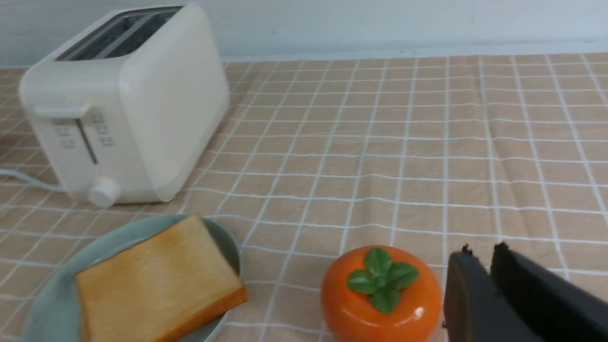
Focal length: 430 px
Query: Quick check: width of the bread machine?
Result: Approx. 0.239m
Query: I'd like the distance from the camera to the bread machine.
Result: Approx. 0.397m
Query: Could you figure out which of the toasted bread and the plate is farther away?
Result: The plate
